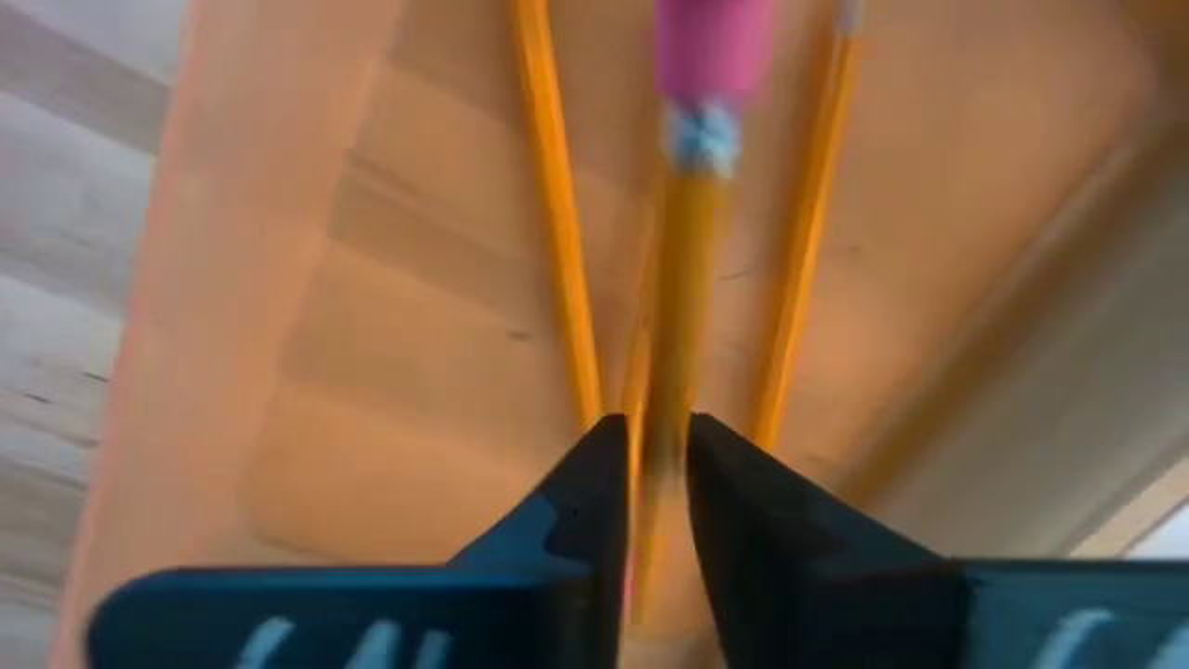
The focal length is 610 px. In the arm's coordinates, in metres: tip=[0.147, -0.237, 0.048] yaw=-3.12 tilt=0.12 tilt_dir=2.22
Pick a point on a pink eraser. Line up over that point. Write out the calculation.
Pink eraser: at (712, 30)
Spot straight below the gripper: (632, 309)
Error right in the picture ~ 0.014 m
Error up in the picture ~ 0.067 m
Picture right, in the arm's axes = (cos(yaw), sin(yaw)) = (cos(-3.12), sin(-3.12)) = (-1.000, -0.022)
Picture up, in the arm's axes = (-sin(yaw), cos(yaw)) = (0.022, -1.000)
Move = error right * picture right + error up * picture up = 0.014 * (-1.000, -0.022) + 0.067 * (0.022, -1.000) = (-0.013, -0.067) m
Target = tip + move = (0.147, -0.237) + (-0.013, -0.067) = (0.134, -0.304) m
Distance to move = sqrt((-0.013)**2 + (-0.067)**2) = 0.068 m
Lined up before moving (within 0.02 m)? 0.068 >= 0.02, so no
